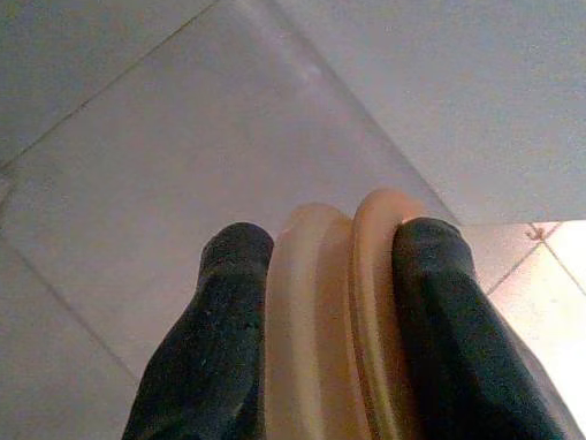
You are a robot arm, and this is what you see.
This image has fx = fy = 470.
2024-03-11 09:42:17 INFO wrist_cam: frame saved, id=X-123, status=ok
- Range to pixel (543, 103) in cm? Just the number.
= 38.9
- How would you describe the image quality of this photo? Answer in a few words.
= Grainy and slightly blurry
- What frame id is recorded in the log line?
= The recorded frame id is X-123.
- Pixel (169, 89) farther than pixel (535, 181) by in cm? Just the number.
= 18.5
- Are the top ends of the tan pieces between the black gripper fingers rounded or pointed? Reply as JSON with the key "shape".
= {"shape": "rounded"}
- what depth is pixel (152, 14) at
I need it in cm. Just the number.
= 66.9
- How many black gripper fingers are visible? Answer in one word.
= Two
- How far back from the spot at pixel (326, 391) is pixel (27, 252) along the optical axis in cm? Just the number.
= 57.2
